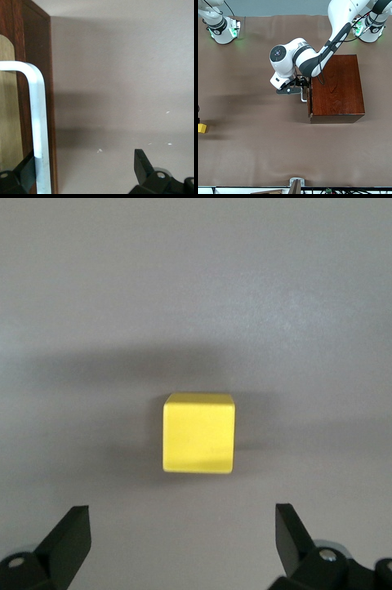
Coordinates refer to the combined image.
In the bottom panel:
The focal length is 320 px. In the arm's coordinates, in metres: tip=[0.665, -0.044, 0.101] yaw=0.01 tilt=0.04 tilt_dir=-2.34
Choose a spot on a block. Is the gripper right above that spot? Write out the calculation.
Block: at (197, 434)
Going straight down, the gripper lands at: (189, 466)
Offset right in the picture ≈ 0.005 m
Offset up in the picture ≈ 0.024 m
Picture right, in the arm's axes = (cos(yaw), sin(yaw)) = (cos(0.01), sin(0.01)) = (1.000, 0.010)
Picture up, in the arm's axes = (-sin(yaw), cos(yaw)) = (-0.010, 1.000)
Move = offset right * picture right + offset up * picture up = 0.005 * (1.000, 0.010) + 0.024 * (-0.010, 1.000) = (0.005, 0.024) m
Goal = tip + move = (0.665, -0.044) + (0.005, 0.024) = (0.670, -0.020) m
Distance to move = sqrt(0.005^2 + 0.024^2) = 0.025 m
Lined up (within 0.02 m)? 0.025 >= 0.02, so no
